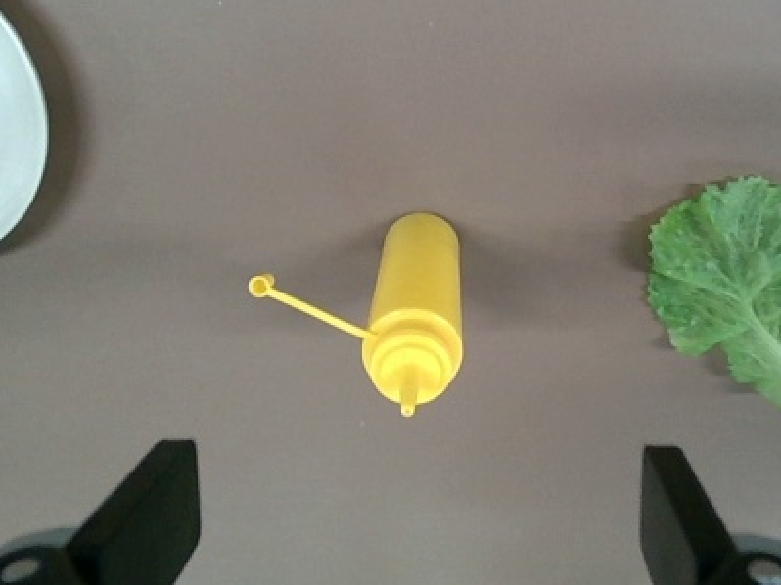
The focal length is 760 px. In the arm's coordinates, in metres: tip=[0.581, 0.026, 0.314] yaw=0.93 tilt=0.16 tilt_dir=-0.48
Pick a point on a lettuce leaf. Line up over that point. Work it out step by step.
Lettuce leaf: at (738, 282)
Where the gripper would land: (440, 148)
Offset right in the image: about 0.184 m
Offset up in the image: about -0.083 m
Image right, in the arm's axes = (cos(yaw), sin(yaw)) = (cos(0.93), sin(0.93)) = (0.598, 0.802)
Image up, in the arm's axes = (-sin(yaw), cos(yaw)) = (-0.802, 0.598)
Move = offset right * image right + offset up * image up = 0.184 * (0.598, 0.802) + (-0.083) * (-0.802, 0.598) = (0.177, 0.098) m
Goal = tip + move = (0.581, 0.026) + (0.177, 0.098) = (0.758, 0.124) m
Length of the move = sqrt(0.177^2 + 0.098^2) = 0.202 m
Lined up before the move (within 0.02 m)? 0.202 >= 0.02, so no
